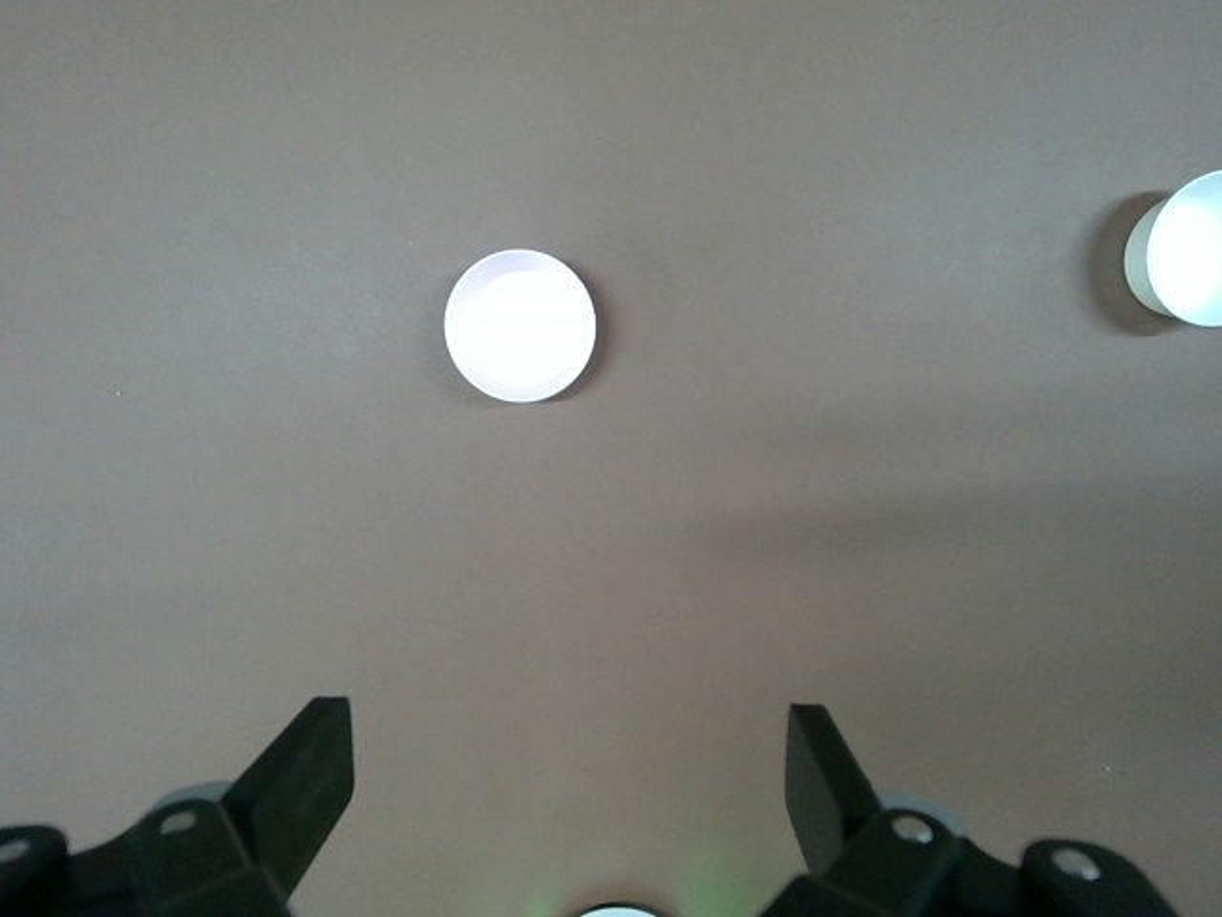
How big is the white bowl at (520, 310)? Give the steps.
Actual size ≈ 12.1 cm
Edges: (520, 251), (520, 402)
Apparent size = 402 − 251 = 151 px
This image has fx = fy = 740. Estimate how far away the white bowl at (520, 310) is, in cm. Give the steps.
Depth = focal length × actual size / apparent size = 740 × 12.1 / 151 = 59.3 cm
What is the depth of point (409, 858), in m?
0.690
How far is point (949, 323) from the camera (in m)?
0.623
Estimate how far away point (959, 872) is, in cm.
10.0
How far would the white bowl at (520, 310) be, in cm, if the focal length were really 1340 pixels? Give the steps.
Depth = focal length × actual size / apparent size = 1340 × 12.1 / 151 = 107.4 cm
